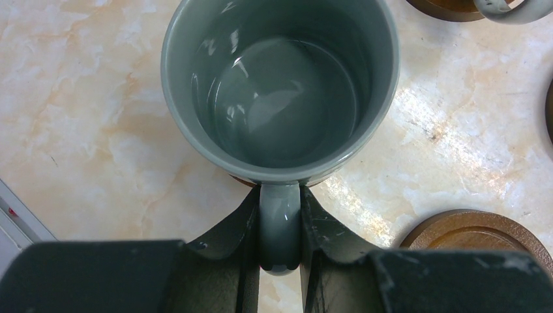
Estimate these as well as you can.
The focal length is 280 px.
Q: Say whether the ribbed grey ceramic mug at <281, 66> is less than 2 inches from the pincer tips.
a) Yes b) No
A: b
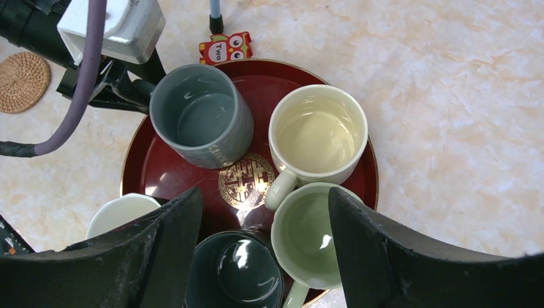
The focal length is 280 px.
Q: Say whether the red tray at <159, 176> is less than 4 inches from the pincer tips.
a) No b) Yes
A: a
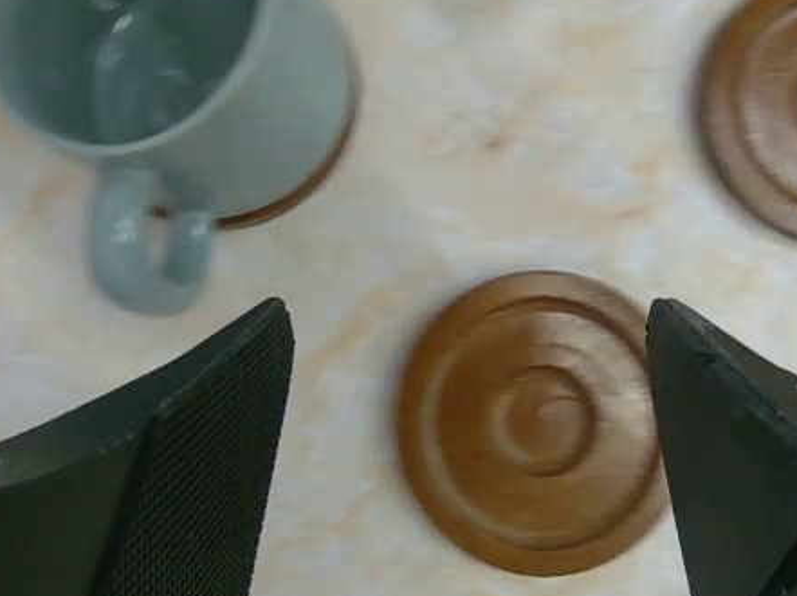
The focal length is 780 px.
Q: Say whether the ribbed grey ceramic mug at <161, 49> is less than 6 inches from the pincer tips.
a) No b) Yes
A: a
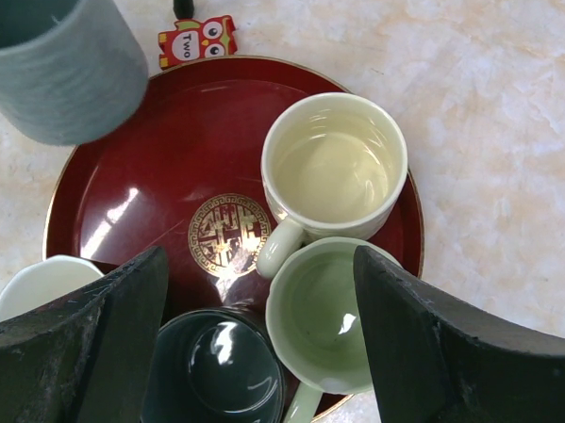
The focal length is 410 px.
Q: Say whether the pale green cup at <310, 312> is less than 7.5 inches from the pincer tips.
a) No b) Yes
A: b
